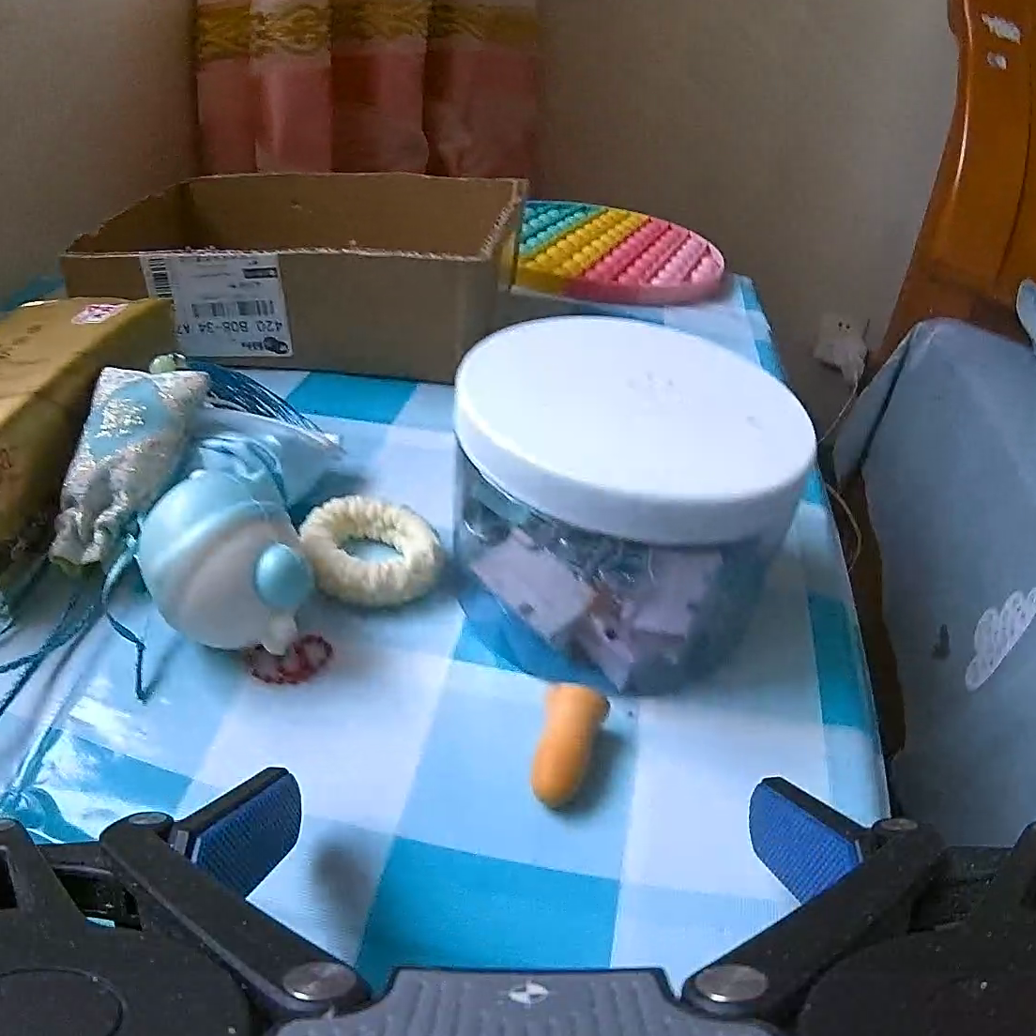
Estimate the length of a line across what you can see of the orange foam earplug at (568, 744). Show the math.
Actual size ≈ 3.1 cm
Edge pixels: (555, 806), (581, 686)
Size in the image = √((581 - 555)² + (806 - 686)²) = 123 px
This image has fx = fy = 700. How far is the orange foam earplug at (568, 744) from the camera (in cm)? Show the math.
Depth = focal length · actual size / size in the image = 700 · 3.1 / 123 = 17.6 cm
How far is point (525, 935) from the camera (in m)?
0.14
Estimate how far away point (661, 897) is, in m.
0.15
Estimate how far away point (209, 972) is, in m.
0.05
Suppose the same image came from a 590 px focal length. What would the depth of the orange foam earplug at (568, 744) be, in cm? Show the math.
Depth = focal length · actual size / size in the image = 590 · 3.1 / 123 = 14.9 cm
